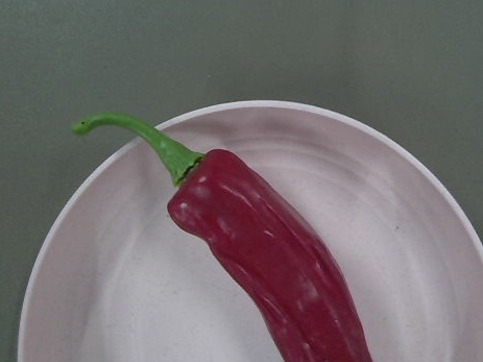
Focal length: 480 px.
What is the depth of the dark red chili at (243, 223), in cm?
19.6
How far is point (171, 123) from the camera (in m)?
0.210
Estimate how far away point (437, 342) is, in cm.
21.1
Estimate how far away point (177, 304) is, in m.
0.224
